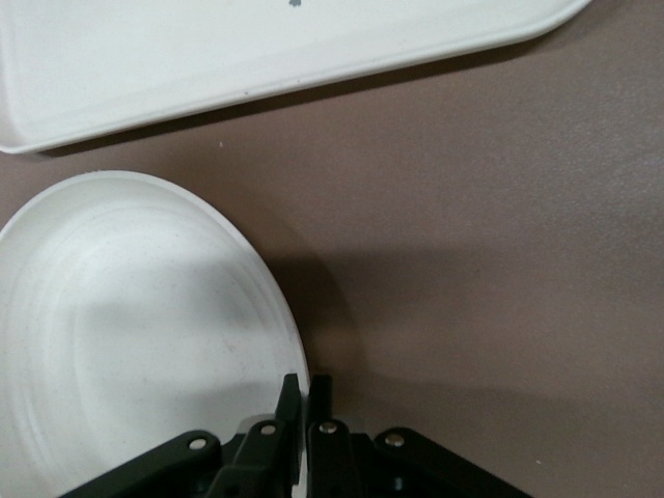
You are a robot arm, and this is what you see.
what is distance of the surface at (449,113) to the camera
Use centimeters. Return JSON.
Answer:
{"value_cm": 14.5}
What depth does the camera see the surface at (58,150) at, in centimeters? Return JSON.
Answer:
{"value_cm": 21.4}
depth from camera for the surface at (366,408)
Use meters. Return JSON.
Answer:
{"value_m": 0.164}
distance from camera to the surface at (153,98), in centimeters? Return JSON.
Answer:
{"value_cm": 18.6}
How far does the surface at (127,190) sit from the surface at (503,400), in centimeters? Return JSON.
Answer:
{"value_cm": 17.0}
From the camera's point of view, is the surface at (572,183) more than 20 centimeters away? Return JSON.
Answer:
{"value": false}
